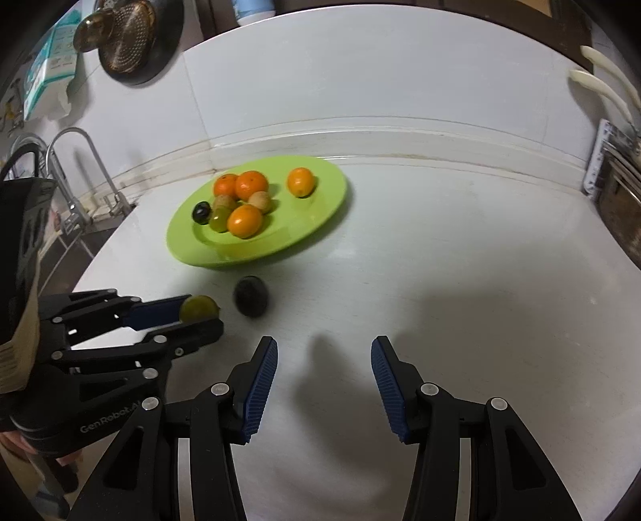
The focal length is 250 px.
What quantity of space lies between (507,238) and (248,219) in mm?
254

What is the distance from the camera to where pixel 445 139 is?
284 mm

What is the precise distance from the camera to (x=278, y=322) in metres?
0.171

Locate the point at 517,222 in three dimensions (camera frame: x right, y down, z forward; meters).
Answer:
(0.216, -0.059, 0.209)

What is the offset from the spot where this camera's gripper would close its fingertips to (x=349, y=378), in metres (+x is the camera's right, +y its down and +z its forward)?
(0.014, 0.025, 0.010)

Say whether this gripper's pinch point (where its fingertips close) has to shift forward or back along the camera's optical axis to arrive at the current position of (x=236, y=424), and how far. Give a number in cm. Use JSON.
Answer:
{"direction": "back", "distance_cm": 6.4}

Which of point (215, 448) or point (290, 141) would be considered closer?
point (215, 448)

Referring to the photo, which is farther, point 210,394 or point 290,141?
point 290,141

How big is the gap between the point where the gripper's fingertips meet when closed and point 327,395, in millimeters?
35

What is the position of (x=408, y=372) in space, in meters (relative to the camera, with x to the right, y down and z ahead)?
(0.032, 0.037, 0.085)

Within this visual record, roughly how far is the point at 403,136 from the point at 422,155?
0.041m

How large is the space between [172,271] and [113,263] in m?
0.150

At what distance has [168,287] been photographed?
8.30 inches

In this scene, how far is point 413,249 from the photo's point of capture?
0.660ft

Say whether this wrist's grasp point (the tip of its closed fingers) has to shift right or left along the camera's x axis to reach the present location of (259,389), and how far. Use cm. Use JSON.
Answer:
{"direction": "left", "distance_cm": 2.5}

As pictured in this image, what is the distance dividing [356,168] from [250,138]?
0.185 metres

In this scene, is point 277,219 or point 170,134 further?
point 170,134

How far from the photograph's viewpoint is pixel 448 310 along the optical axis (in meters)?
0.159

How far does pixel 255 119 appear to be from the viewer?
1.051 feet

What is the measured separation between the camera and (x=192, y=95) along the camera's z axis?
11.12 inches

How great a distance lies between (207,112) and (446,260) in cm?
40.9

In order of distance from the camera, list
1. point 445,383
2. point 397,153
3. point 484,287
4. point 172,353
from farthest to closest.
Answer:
point 397,153 → point 484,287 → point 445,383 → point 172,353

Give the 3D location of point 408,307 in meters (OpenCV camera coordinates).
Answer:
(0.059, 0.022, 0.166)

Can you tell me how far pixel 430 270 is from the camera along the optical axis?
0.605ft

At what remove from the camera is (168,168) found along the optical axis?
38.6 centimetres

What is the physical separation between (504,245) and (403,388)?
19.8 centimetres

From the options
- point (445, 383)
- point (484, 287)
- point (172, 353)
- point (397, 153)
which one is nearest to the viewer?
point (172, 353)
